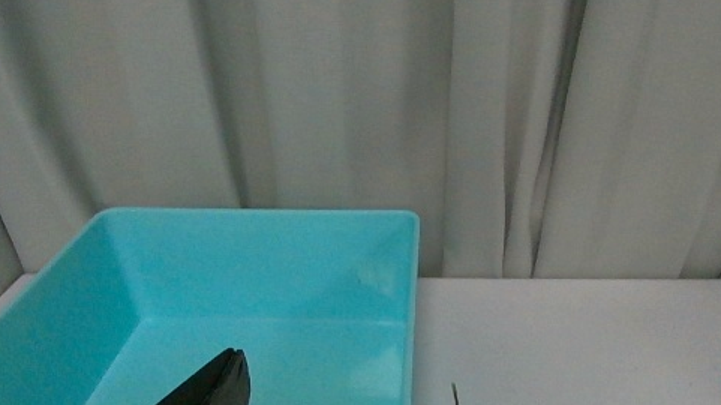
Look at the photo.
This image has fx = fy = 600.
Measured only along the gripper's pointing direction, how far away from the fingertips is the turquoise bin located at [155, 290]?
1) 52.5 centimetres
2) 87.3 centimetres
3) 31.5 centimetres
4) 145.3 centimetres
3) 31.5 centimetres

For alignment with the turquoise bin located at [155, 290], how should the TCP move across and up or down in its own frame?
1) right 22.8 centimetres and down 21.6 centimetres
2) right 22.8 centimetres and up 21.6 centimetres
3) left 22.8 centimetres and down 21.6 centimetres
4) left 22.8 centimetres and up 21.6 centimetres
3) left 22.8 centimetres and down 21.6 centimetres

